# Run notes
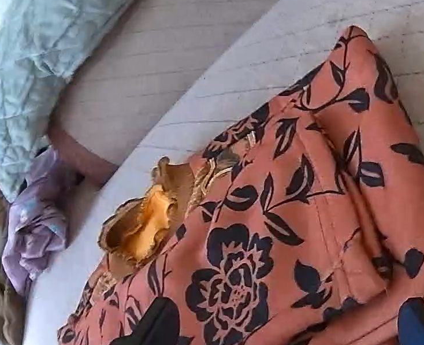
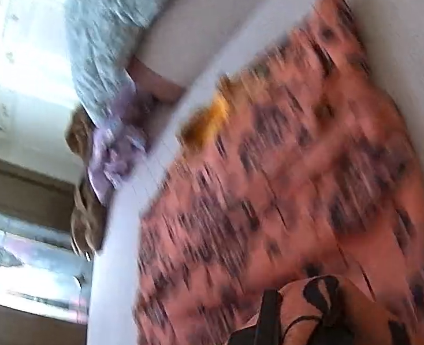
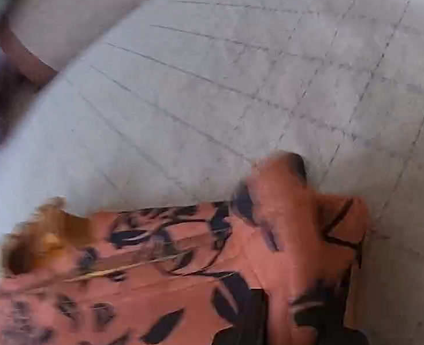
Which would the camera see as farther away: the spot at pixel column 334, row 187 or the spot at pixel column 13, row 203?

the spot at pixel column 13, row 203

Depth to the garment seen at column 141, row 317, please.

17.1 centimeters

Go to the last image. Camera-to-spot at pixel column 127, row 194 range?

25.7 centimeters

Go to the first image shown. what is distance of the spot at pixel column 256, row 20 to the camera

45.1 centimeters

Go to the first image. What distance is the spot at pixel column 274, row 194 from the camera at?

20.1 centimeters

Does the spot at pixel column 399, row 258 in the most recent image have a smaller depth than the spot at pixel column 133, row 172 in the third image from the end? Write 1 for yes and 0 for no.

1

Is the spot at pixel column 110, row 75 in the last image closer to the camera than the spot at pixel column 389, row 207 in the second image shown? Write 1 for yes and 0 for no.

0

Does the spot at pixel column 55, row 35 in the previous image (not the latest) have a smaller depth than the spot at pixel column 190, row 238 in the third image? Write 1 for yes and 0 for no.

0

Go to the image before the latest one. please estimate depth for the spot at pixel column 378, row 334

10.4 centimeters

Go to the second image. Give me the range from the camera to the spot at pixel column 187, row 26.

66.0 centimeters

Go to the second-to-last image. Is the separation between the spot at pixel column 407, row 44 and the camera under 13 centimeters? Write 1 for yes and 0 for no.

0

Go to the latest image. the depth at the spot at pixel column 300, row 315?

9.3 centimeters

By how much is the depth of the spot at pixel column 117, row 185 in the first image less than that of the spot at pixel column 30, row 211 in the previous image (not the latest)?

86.8 centimeters

